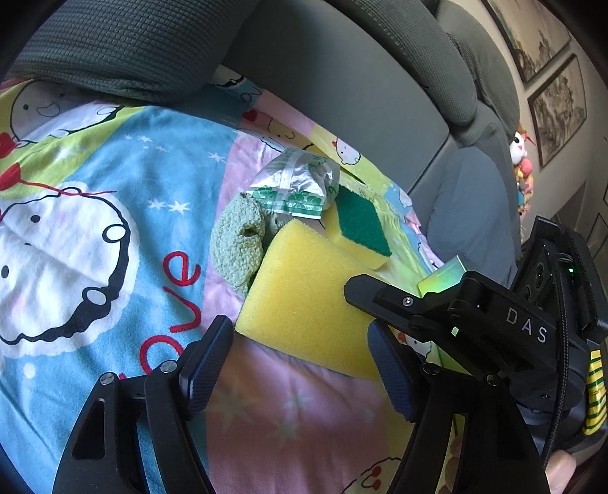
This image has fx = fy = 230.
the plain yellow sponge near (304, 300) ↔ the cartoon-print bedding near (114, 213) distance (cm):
11.9
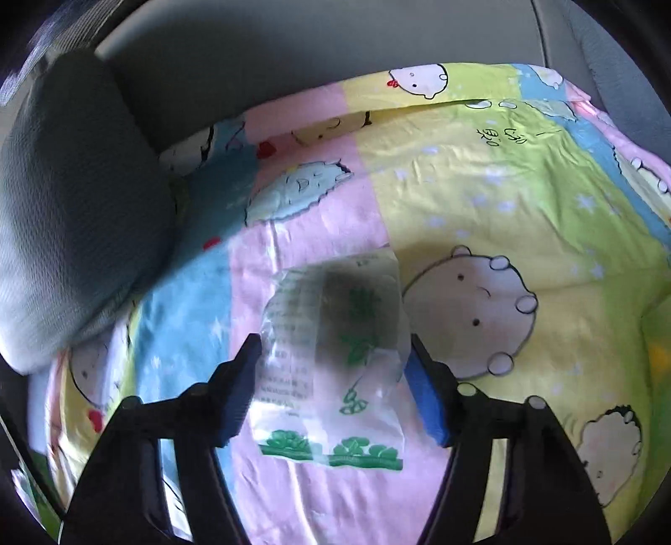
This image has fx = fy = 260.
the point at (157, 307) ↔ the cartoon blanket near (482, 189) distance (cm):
28.7
